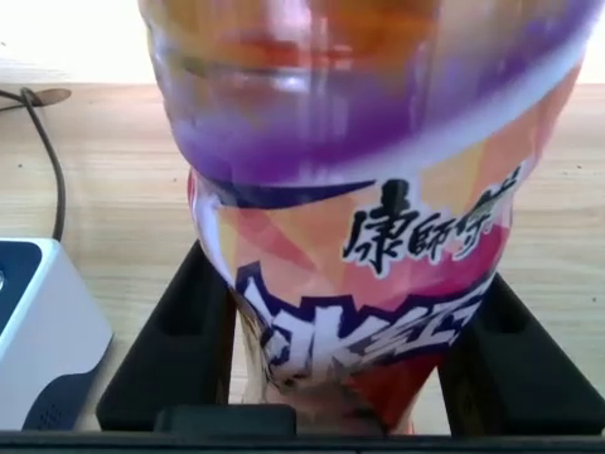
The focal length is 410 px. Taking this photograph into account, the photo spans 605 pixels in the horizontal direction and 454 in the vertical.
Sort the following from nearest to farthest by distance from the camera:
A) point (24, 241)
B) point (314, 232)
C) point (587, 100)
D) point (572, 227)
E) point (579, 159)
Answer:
point (314, 232)
point (24, 241)
point (572, 227)
point (579, 159)
point (587, 100)

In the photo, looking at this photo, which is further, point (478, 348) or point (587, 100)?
point (587, 100)

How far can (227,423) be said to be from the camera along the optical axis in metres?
0.061

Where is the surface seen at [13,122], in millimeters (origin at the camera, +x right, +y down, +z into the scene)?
(-283, -102, 400)

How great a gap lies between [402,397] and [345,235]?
0.047 meters

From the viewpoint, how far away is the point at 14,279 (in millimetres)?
150

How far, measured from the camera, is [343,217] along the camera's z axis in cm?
6.1

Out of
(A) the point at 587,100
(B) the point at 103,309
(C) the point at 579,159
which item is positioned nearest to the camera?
(B) the point at 103,309

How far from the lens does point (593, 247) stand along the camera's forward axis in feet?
0.856

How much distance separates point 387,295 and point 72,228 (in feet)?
0.888

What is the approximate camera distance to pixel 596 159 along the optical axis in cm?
33.4

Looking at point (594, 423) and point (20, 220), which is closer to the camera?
point (594, 423)

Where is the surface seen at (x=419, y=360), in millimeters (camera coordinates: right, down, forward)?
(23, 27, 83)

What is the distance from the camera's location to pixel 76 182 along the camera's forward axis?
1.054 ft

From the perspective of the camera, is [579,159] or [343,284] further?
[579,159]

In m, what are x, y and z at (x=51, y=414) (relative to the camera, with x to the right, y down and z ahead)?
(-0.096, 0.071, 0.156)

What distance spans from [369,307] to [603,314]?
0.216m

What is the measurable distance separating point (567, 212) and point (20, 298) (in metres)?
0.317

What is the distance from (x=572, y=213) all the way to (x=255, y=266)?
28.9cm

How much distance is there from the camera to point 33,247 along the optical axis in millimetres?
160

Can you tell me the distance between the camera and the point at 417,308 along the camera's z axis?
0.240 ft

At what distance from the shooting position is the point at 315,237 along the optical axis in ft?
0.212
